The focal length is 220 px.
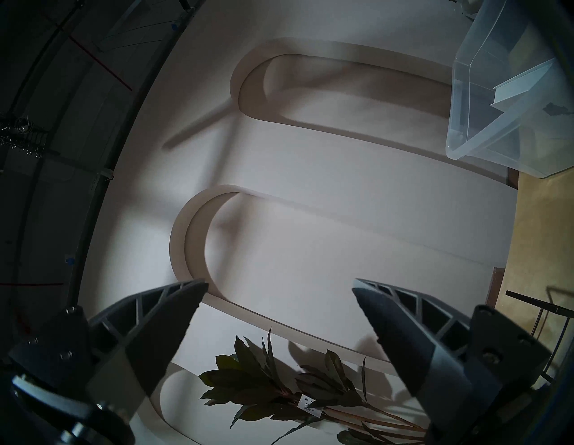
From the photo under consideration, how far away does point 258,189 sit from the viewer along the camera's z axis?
1415 millimetres

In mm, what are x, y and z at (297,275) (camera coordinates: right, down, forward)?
(100, 371, 1468)

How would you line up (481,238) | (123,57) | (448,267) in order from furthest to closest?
(123,57) > (448,267) > (481,238)

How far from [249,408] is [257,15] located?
112.52 inches

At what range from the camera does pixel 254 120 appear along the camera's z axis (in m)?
1.496

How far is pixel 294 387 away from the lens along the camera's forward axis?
117.6 cm

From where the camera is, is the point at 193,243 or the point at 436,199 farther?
the point at 193,243

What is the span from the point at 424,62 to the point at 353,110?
0.646 meters

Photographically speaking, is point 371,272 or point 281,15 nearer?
point 371,272

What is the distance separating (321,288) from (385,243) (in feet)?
1.684

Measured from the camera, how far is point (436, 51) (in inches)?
51.45

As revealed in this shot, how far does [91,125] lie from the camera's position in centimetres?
216.4

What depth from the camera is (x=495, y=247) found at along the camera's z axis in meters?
1.114

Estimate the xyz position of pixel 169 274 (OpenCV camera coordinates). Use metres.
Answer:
(-0.785, 0.369, 1.449)

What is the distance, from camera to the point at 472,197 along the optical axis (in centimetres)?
116.9

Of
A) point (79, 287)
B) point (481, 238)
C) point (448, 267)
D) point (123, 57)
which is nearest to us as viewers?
point (481, 238)

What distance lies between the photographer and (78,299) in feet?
5.228

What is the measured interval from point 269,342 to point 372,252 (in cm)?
83.7

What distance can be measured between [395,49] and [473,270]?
1.643 meters

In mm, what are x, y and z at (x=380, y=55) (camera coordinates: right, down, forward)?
(735, -1249, 1445)

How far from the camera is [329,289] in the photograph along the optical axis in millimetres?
1415

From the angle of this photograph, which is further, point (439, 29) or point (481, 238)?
point (439, 29)

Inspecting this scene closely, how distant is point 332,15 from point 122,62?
2842 millimetres
